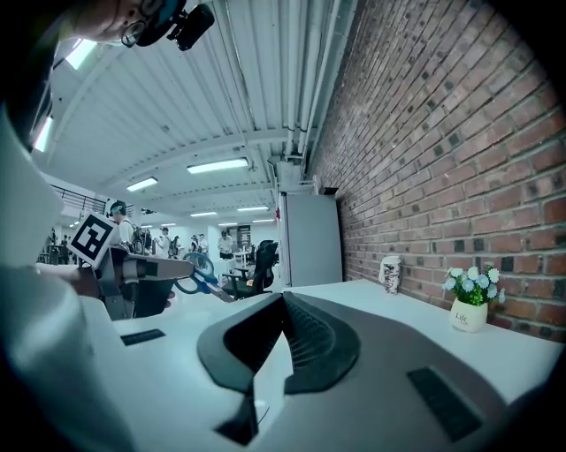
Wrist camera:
Input: Check whether the distance from the camera to the point at (159,216) exceeds 2 m.
Output: Yes
Input: Determine whether the point at (194,141) is located at a distance greater than 3.6 m from the camera.
Output: No
Input: What's the range from the camera to the point at (246,183)?
Output: Roughly 3.62 m
Input: What depth would a depth sensor at the camera report for the point at (379,170)?
Output: Roughly 0.65 m
